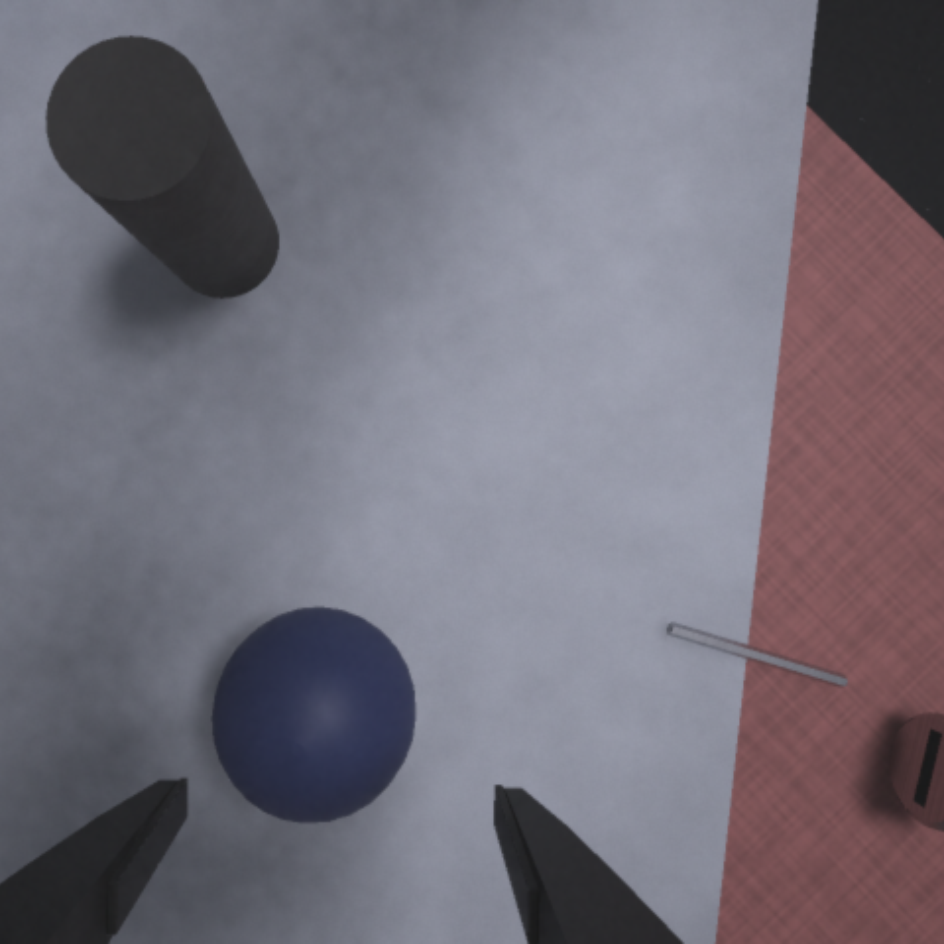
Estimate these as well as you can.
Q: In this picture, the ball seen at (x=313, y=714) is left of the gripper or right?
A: left
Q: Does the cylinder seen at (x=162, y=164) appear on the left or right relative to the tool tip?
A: left
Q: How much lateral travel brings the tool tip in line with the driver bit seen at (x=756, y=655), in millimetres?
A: right by 146 mm
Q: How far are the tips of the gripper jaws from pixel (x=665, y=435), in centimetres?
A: 17.8 cm
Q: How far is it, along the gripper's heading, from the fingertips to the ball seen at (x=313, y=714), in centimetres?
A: 4.0 cm
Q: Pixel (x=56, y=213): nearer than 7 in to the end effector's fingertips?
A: no
